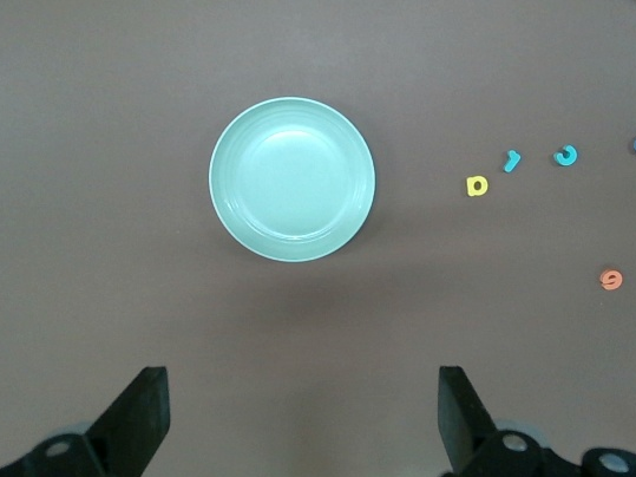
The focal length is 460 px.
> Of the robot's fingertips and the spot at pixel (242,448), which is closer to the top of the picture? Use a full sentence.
The robot's fingertips are nearer the top of the picture than the spot at pixel (242,448).
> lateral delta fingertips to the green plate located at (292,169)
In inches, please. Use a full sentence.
The side offset from the fingertips to the green plate located at (292,169) works out to 1.6 inches left.
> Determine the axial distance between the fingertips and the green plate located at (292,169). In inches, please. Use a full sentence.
The approach depth from the fingertips to the green plate located at (292,169) is about 15.9 inches.
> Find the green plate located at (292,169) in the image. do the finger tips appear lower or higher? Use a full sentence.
The finger tips are lower in the image.
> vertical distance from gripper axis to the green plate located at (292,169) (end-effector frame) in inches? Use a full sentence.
According to the wrist camera, the green plate located at (292,169) sits relative to the claw's center line at 2.7 inches up.
